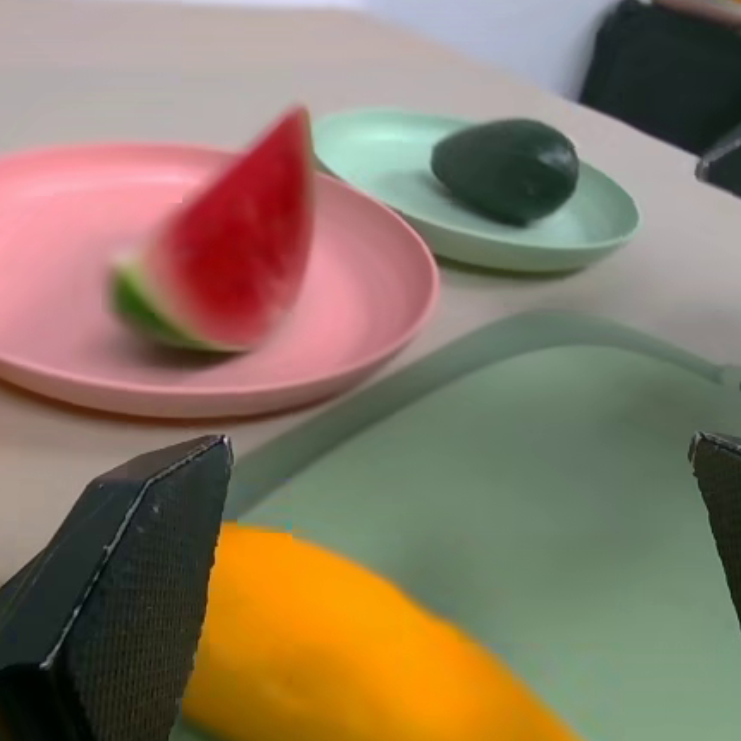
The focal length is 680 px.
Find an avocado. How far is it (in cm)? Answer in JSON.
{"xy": [511, 167], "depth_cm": 37.4}
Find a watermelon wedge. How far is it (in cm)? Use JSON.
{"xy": [217, 279], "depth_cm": 22.6}
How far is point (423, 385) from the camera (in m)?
0.252
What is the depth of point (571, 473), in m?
0.227
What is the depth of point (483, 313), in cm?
30.9
